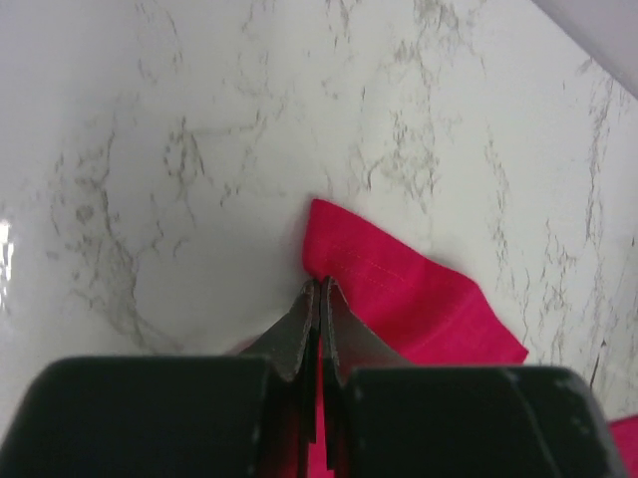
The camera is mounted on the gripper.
The spot at pixel <125, 98> is at a depth of 10.8 centimeters.
In camera coordinates, the spot at pixel <188, 246> has a depth of 12.6 centimeters.
Depth-wise, of the spot at pixel <425, 333> and the spot at pixel <115, 172>, the nearer is the spot at pixel <115, 172>.
The camera sees the spot at pixel <478, 173> at a depth of 19.2 centimeters.
The z-distance from the camera to the spot at pixel <458, 280> is 18.8 centimeters.
